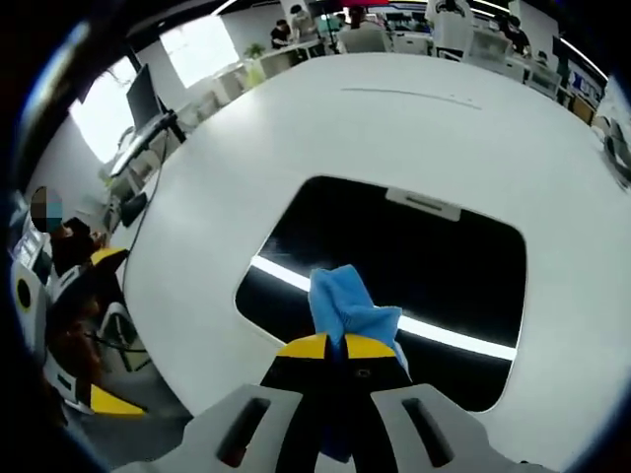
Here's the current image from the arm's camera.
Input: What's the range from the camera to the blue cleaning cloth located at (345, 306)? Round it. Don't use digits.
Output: eleven centimetres
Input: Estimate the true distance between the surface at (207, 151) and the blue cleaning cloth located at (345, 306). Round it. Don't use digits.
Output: forty-three centimetres
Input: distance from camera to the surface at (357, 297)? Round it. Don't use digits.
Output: twelve centimetres
